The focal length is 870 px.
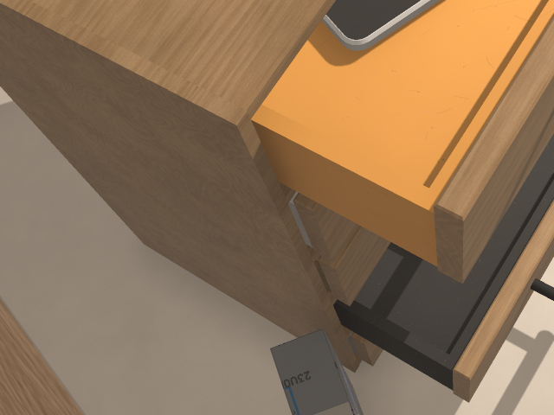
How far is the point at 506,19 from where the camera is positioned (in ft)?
1.375

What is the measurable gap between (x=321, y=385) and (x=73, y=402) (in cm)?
98.8

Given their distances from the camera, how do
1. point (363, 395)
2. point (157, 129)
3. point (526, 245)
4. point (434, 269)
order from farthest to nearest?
point (363, 395) → point (434, 269) → point (526, 245) → point (157, 129)

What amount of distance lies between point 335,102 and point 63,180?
1.561ft

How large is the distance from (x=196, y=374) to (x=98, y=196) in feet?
0.657

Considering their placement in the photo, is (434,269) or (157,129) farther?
(434,269)

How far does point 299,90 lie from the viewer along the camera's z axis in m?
0.425

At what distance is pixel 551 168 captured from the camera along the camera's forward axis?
0.648 meters

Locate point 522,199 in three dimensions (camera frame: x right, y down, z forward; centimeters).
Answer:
(18.0, -0.6, 64.2)

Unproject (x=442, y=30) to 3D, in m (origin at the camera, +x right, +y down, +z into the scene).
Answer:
(0.080, -0.086, 0.423)

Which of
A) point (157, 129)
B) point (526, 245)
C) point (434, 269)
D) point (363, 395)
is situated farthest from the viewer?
point (363, 395)

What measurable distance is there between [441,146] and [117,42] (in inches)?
5.98

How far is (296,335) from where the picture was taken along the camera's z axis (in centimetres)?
72.2

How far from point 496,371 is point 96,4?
18.05 inches

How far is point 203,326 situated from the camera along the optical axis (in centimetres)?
74.8

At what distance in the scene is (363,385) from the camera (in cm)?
70.3

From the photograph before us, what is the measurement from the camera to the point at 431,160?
0.397 m

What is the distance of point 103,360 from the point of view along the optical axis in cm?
75.3

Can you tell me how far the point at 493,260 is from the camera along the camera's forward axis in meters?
0.628

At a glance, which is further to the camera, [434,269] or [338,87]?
[434,269]

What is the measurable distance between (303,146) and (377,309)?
30.5cm

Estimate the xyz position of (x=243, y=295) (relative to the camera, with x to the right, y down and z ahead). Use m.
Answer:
(-0.027, 0.070, 0.699)

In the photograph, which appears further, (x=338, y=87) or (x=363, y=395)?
(x=363, y=395)
